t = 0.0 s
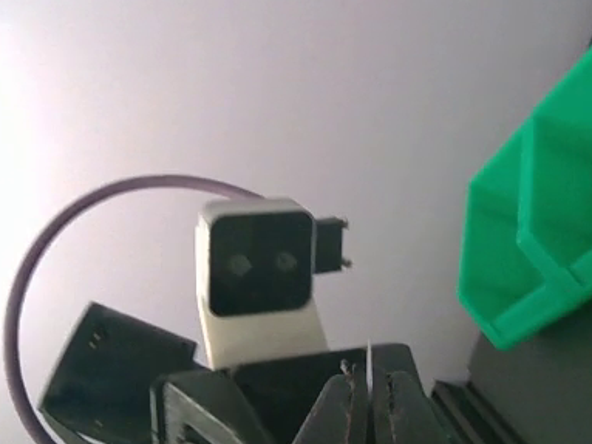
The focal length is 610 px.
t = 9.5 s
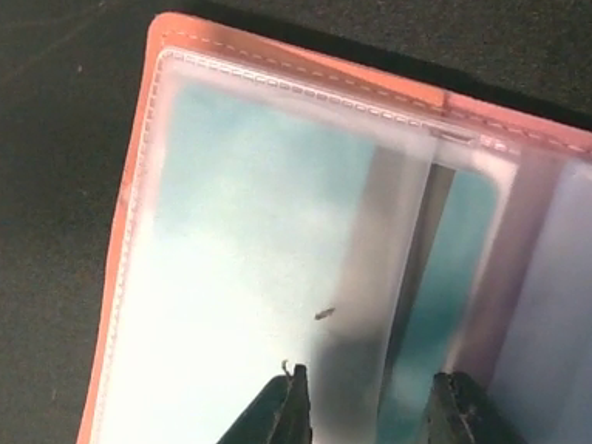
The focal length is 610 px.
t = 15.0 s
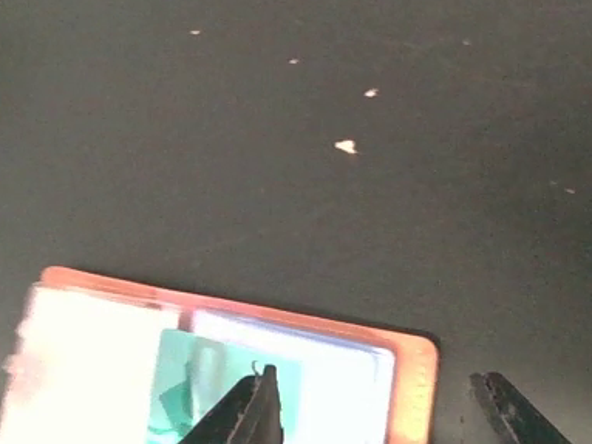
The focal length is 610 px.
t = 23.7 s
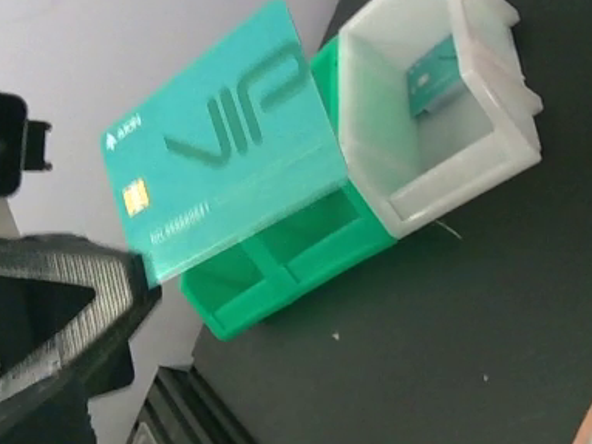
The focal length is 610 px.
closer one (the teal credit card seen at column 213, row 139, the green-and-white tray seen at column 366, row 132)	The teal credit card.
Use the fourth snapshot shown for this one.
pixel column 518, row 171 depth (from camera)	13.9 inches.
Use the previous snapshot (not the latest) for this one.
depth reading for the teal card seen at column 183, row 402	7.6 inches.
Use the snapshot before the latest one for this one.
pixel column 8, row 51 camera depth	11.1 inches.
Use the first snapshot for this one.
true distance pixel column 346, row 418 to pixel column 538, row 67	28.6 inches.
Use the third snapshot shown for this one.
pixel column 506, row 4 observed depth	6.4 inches.
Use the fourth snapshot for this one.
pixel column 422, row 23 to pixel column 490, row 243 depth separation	3.4 inches.
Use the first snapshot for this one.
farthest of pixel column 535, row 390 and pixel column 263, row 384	Pixel column 535, row 390.
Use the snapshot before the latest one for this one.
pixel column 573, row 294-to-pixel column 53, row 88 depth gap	4.5 inches.
